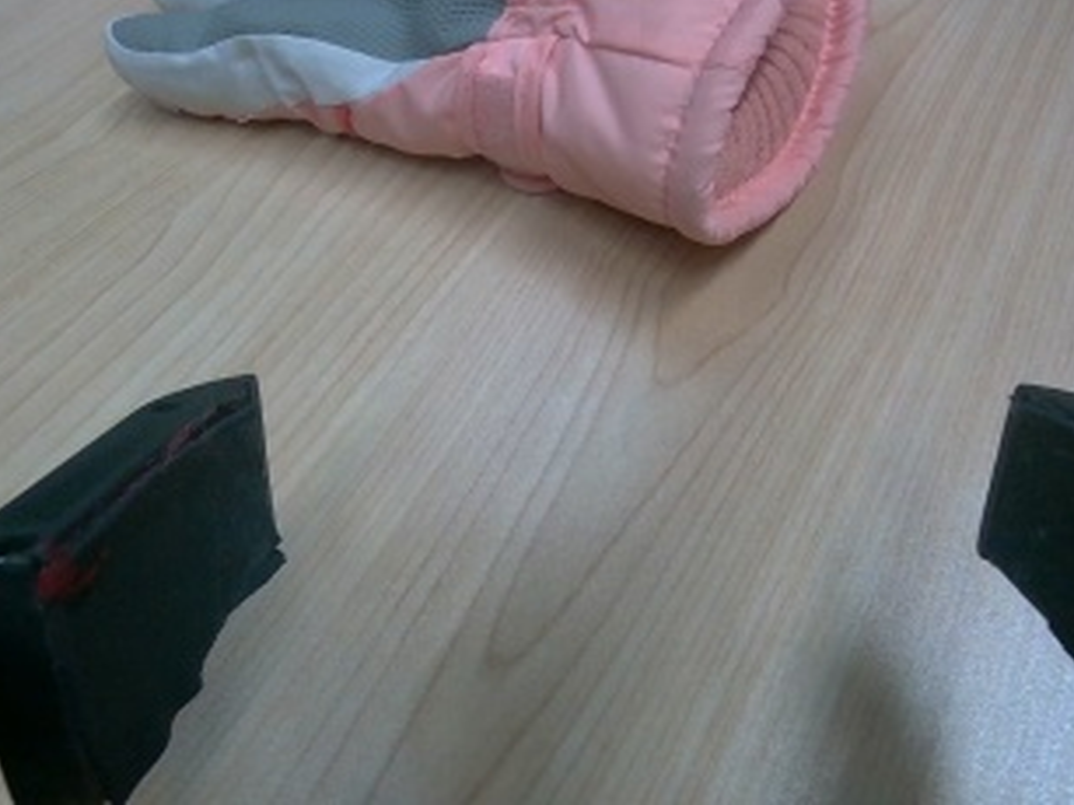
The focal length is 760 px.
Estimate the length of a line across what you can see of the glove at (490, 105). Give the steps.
True span ≈ 17.4 cm
Endpoints: (169, 105), (837, 105)
Span in pixels = 837 - 169 = 668 px
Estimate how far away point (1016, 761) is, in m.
0.103
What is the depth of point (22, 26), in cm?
26.1
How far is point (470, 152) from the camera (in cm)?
17.6
